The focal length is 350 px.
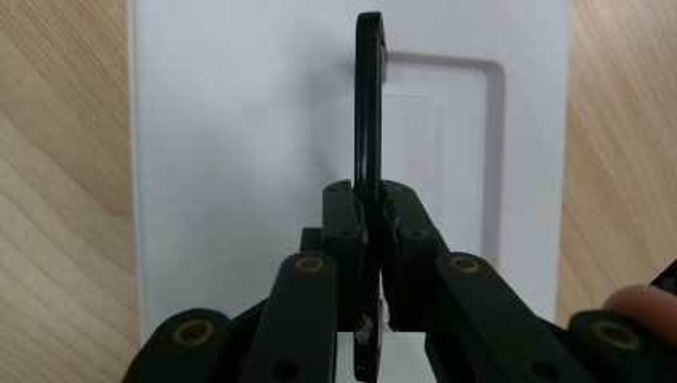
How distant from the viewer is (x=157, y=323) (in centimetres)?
14.7

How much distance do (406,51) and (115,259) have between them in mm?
148

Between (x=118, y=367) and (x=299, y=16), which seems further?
(x=118, y=367)

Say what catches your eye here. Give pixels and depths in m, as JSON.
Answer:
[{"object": "black handle", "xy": [368, 104], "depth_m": 0.088}]

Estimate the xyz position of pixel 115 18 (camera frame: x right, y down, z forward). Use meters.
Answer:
(-0.088, -0.068, 0.136)

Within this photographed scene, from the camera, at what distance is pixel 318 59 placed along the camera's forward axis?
0.430 ft

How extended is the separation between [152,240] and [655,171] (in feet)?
0.882

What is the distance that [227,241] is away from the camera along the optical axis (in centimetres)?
15.0

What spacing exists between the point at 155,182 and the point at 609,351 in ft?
0.484

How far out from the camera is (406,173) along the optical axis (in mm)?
164

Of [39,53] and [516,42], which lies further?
[516,42]

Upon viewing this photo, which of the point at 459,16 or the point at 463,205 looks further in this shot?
the point at 463,205

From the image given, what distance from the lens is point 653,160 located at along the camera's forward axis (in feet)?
0.652

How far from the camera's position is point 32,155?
0.437ft

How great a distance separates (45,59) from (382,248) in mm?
146

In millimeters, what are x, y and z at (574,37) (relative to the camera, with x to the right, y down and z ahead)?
(124, -81, 181)

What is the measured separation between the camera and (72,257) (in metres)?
0.139

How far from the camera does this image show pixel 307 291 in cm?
6.4
